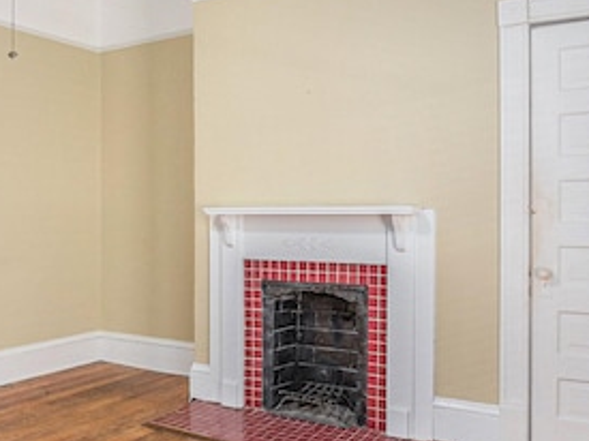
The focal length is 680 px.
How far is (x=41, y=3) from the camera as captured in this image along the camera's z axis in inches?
195

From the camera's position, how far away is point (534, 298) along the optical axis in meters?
3.62

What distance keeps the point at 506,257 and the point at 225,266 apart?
5.37ft

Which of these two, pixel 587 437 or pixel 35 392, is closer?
pixel 587 437

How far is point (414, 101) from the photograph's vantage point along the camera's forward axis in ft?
12.7

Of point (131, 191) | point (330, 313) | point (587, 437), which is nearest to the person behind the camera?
point (587, 437)

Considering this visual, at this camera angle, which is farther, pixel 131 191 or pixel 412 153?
pixel 131 191

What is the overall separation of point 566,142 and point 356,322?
56.9 inches

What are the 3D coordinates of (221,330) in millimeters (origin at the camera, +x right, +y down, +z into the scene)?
(-480, 706, 4314)

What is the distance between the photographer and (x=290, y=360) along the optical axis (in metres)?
4.33

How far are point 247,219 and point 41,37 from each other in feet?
7.43

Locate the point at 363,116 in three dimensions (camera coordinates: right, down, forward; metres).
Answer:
(0.36, -0.59, 4.00)

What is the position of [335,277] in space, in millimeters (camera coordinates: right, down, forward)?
(213, 331, 4045)

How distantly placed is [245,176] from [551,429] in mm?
2162

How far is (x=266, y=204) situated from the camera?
14.0 feet

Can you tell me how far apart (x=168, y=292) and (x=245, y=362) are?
1230 millimetres

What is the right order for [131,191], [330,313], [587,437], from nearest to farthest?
[587,437]
[330,313]
[131,191]

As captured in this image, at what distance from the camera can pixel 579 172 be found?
11.6ft

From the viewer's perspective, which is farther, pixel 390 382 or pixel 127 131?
pixel 127 131

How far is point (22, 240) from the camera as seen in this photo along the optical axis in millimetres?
4822

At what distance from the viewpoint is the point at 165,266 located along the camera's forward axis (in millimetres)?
5250

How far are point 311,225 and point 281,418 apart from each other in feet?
3.79

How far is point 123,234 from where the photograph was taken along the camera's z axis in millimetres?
5465
